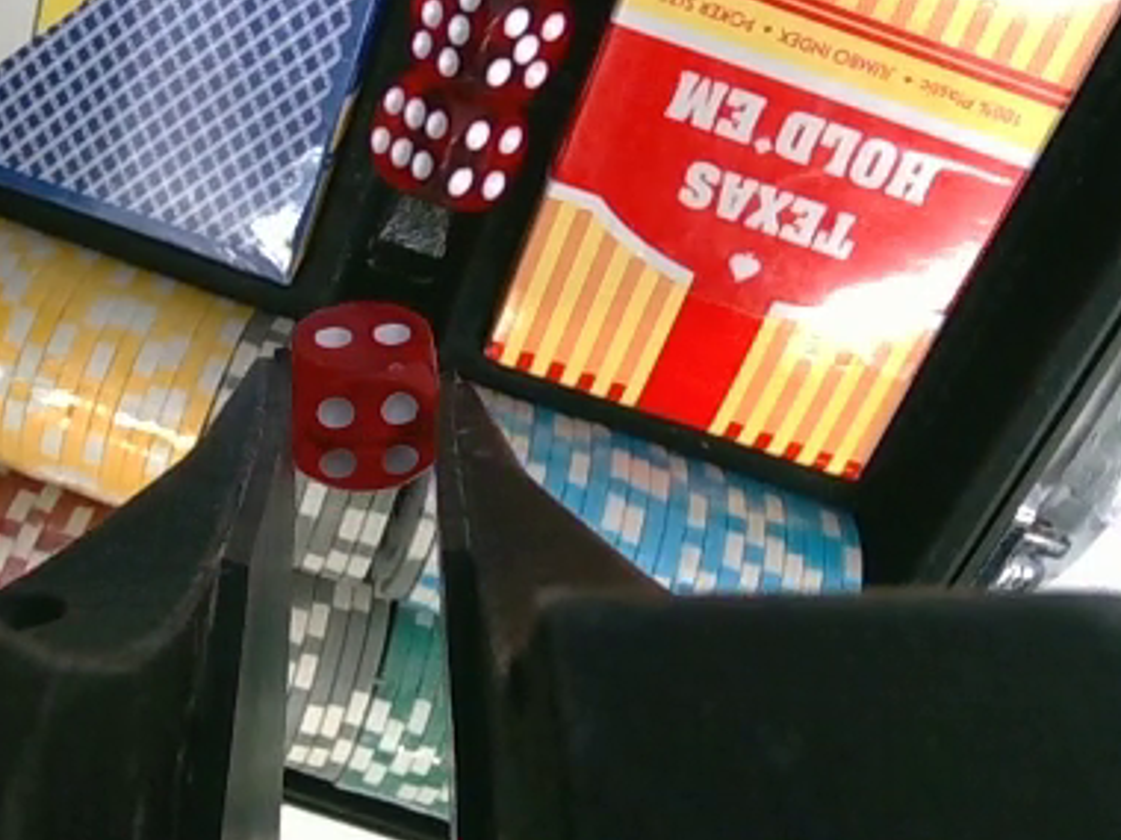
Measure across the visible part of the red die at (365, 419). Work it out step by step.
Actual span ≈ 2.4 cm
Edge pixels: (362, 301), (368, 490)
Span in pixels = √((368 - 362)² + (490 - 301)²) = 189 px
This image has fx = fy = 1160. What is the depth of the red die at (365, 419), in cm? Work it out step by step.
Distance = focal length · actual span / span in pixels = 1160 · 2.4 / 189 = 14.7 cm
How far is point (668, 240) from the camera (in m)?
0.175
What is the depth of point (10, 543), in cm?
19.4
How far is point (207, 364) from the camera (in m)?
0.179
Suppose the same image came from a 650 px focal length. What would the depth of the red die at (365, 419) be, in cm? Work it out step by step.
Distance = focal length · actual span / span in pixels = 650 · 2.4 / 189 = 8.3 cm
